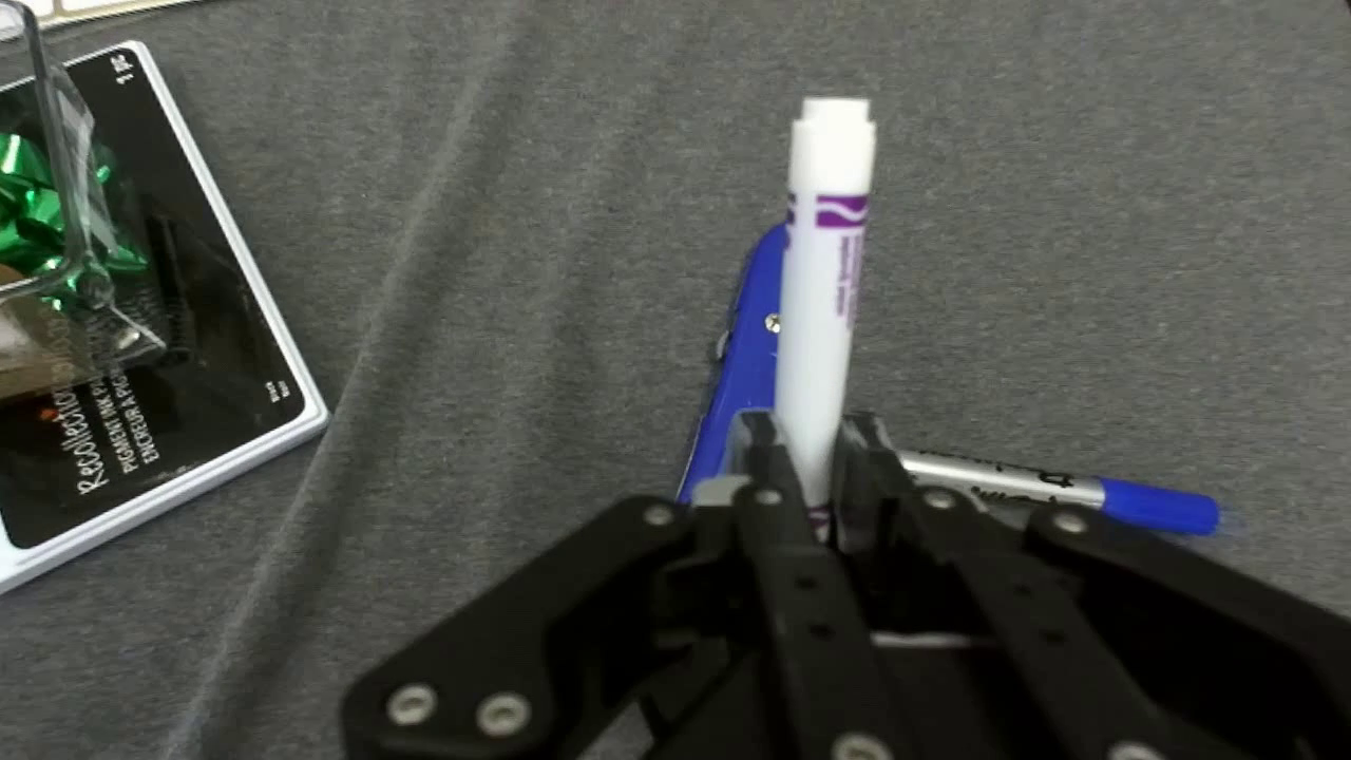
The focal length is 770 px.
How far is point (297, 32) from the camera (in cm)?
35.2
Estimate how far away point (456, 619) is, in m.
0.10
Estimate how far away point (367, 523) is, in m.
0.28
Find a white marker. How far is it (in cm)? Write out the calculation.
Pixel: (832, 130)
Edges: (781, 299), (856, 304)
Size in pixels = sqrt((856 - 781)^2 + (304 - 299)^2) = 75 px
Physical size ≈ 1.5 cm
Depth = focal length * physical size / size in pixels = 770 * 1.5 / 75 = 15.4 cm
